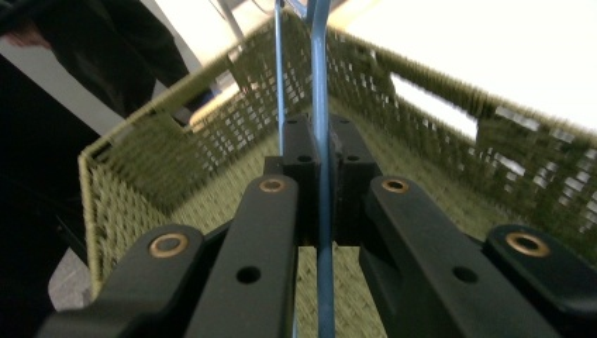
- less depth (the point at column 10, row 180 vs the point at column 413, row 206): The point at column 413, row 206
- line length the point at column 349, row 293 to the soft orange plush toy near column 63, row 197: Not in view
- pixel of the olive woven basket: column 169, row 162
